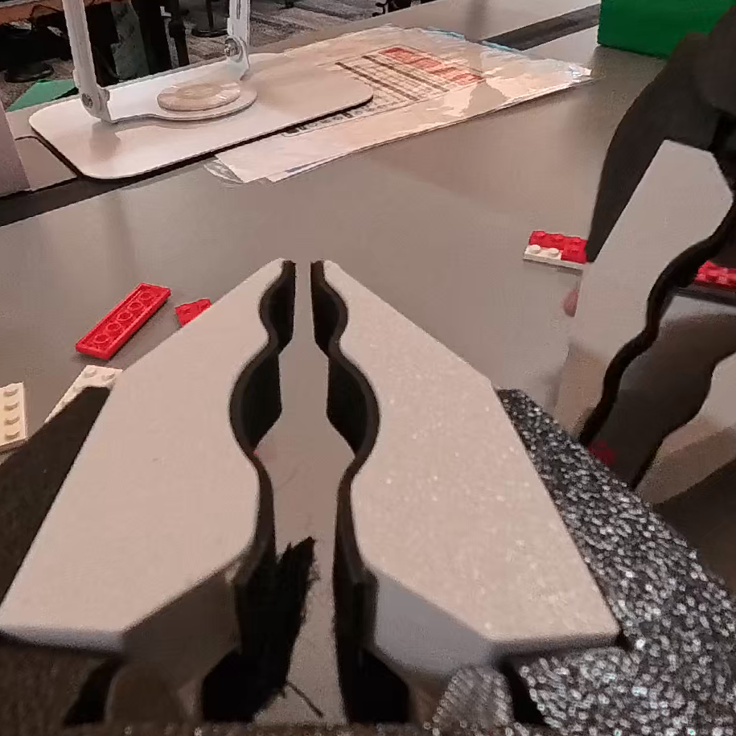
Operator: Tell me the distance from the viewpoint to the spot at pixel (43, 531).
Robot: 7.1 centimetres.
Operator: Taking 10 centimetres as the threshold, is the spot at pixel (165, 614) beyond it from the camera? Answer yes or no.
Robot: No.
Operator: Tell me the distance from the viewpoint to the spot at pixel (717, 385).
Robot: 18.4 centimetres.
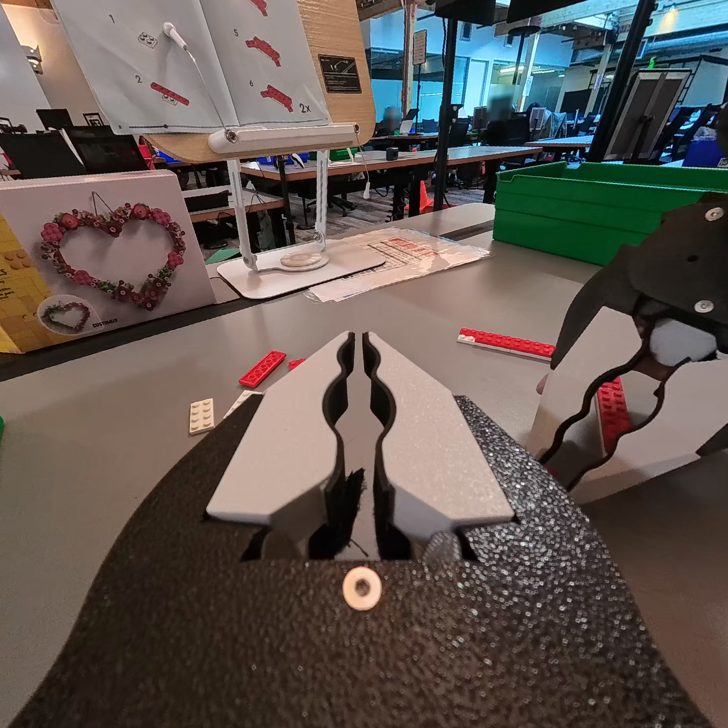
Operator: Tell me the distance from the viewpoint to the plastic bag located at (398, 258).
Robot: 50.5 centimetres.
Operator: Taking 82 centimetres as the threshold, is the green bin located at (595, 209) beyond it from the camera? Answer yes or no.
Robot: No.
Operator: Tell me the distance from the viewpoint to the red plate located at (262, 367).
Robot: 28.2 centimetres.
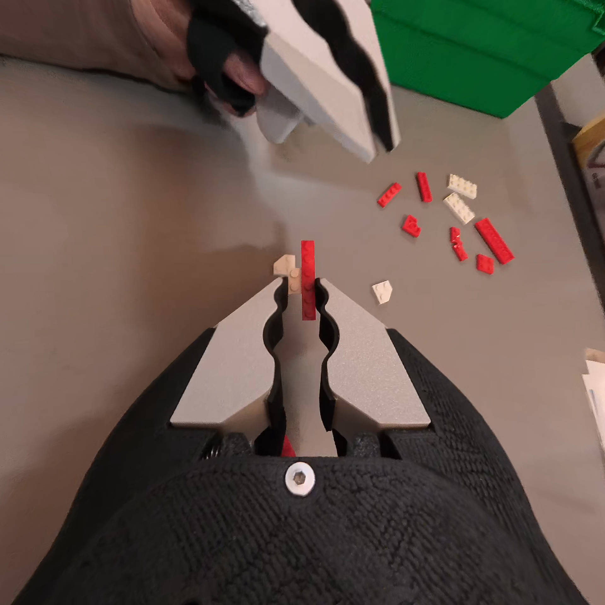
Operator: Tell me the distance from the viewpoint to the spot at pixel (3, 0).
Robot: 15.3 centimetres.
Operator: Taking 30 centimetres as the threshold, is the grey table located at (131, 229) beyond it from the camera? Answer yes or no.
Robot: No.
Operator: Tell me the distance from the viewpoint to the spot at pixel (344, 82).
Robot: 10.8 centimetres.
